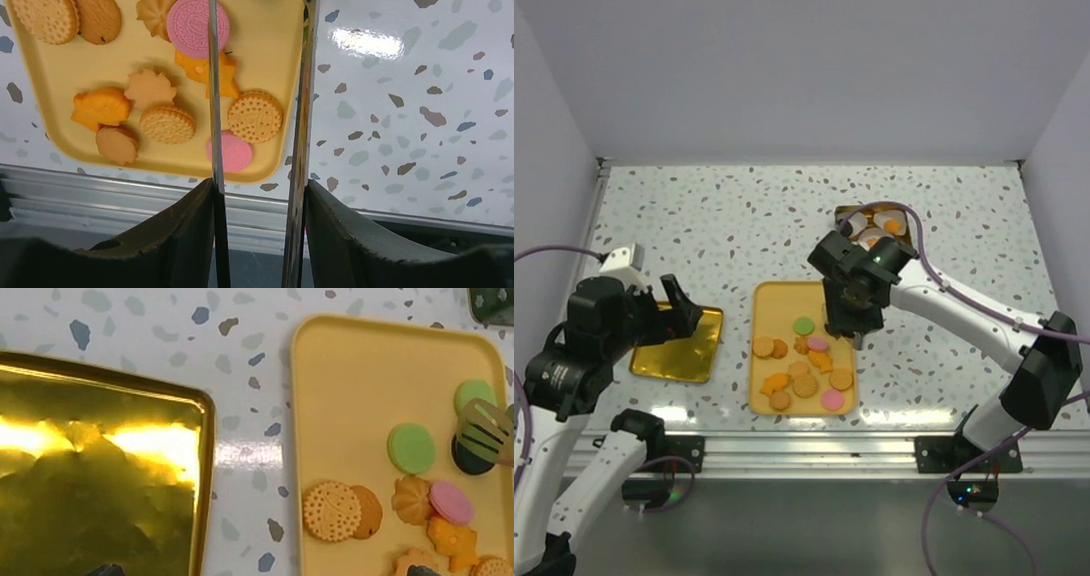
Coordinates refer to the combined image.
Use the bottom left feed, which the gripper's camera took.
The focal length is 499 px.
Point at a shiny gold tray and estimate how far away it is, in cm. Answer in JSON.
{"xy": [66, 501], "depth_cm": 33.2}
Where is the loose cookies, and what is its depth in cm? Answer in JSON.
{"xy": [413, 501], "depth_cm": 42.0}
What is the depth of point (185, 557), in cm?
35.6
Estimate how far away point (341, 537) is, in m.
0.384
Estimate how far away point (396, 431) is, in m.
0.426
